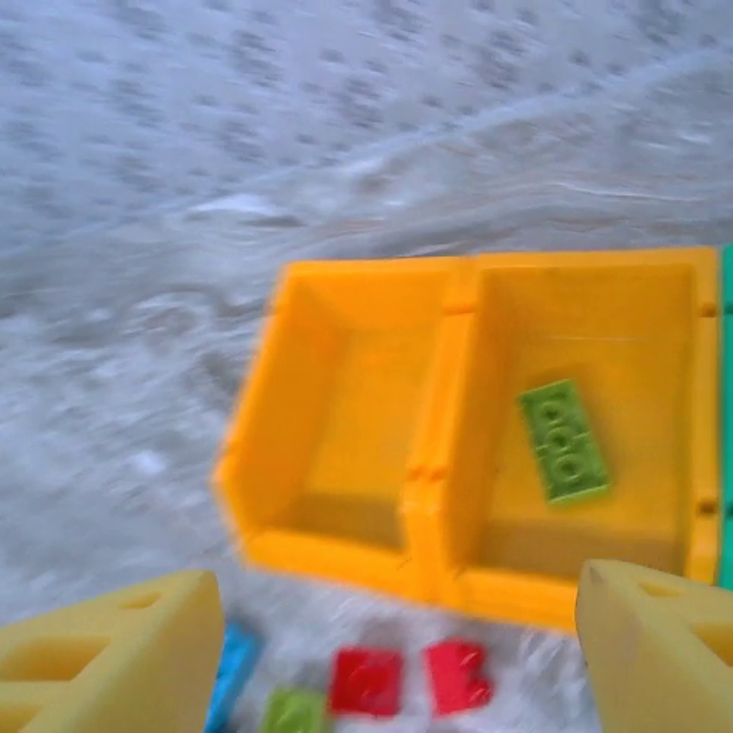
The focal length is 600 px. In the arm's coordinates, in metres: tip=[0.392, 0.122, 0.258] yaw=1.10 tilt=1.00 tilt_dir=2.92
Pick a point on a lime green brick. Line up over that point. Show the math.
Lime green brick: at (561, 435)
Spot straight below the gripper: (580, 663)
Gap right in the image ~ 0.010 m (measured in the arm's xy plane; from this camera angle, the point appears left of the landing spot)
Gap up in the image ~ 0.109 m
Image right, in the arm's axes = (cos(yaw), sin(yaw)) = (cos(1.10), sin(1.10)) = (0.454, 0.891)
Image up, in the arm's axes = (-sin(yaw), cos(yaw)) = (-0.891, 0.454)
Move = gap right * image right + gap up * image up = 0.010 * (0.454, 0.891) + 0.109 * (-0.891, 0.454) = (-0.093, 0.058) m
Target = tip + move = (0.392, 0.122) + (-0.093, 0.058) = (0.299, 0.180) m
Length of the move = sqrt((-0.093)**2 + 0.058**2) = 0.110 m
Already lined up (within 0.02 m)? 0.110 >= 0.02, so no
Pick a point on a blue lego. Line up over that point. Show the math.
Blue lego: at (242, 648)
Spot straight below the gripper: (580, 663)
Gap right in the image ~ -0.187 m
Gap up in the image ~ 0.014 m
Image right, in the arm's axes = (cos(yaw), sin(yaw)) = (cos(1.10), sin(1.10)) = (0.454, 0.891)
Image up, in the arm's axes = (-sin(yaw), cos(yaw)) = (-0.891, 0.454)
Move = gap right * image right + gap up * image up = -0.187 * (0.454, 0.891) + 0.014 * (-0.891, 0.454) = (-0.097, -0.160) m
Target = tip + move = (0.392, 0.122) + (-0.097, -0.160) = (0.295, -0.038) m
Length of the move = sqrt((-0.097)**2 + (-0.160)**2) = 0.187 m
Already lined up (within 0.02 m)? 0.187 >= 0.02, so no
